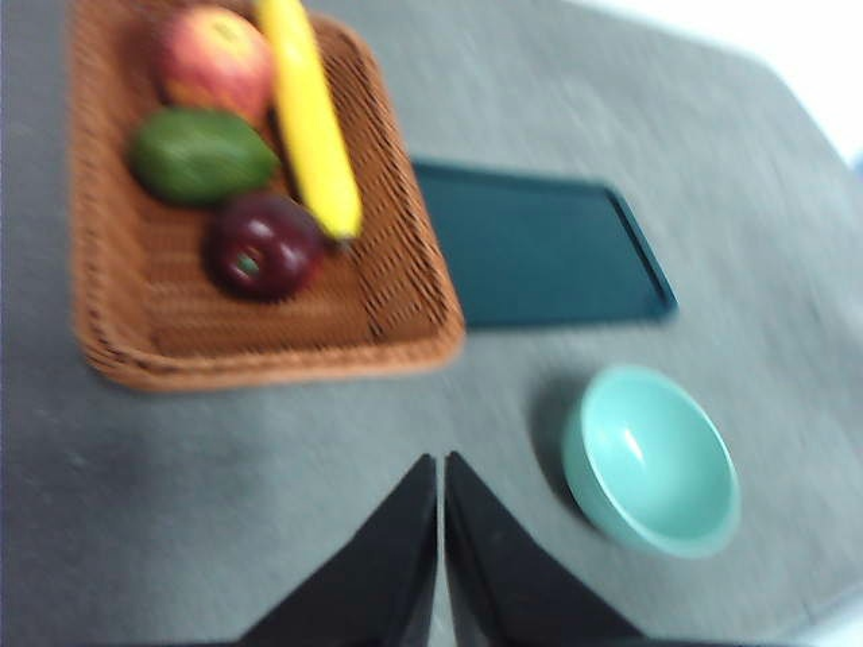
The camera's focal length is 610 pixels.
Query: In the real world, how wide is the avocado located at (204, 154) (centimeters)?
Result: Around 5.6 centimeters across.
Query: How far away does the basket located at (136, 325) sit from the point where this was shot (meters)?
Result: The basket located at (136, 325) sits about 0.311 meters away.
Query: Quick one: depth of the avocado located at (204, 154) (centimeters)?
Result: The depth is 34.4 centimeters.
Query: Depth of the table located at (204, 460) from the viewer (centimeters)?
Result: I'd estimate 31.7 centimeters.
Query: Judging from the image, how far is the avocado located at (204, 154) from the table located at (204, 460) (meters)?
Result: 0.168 meters or so.
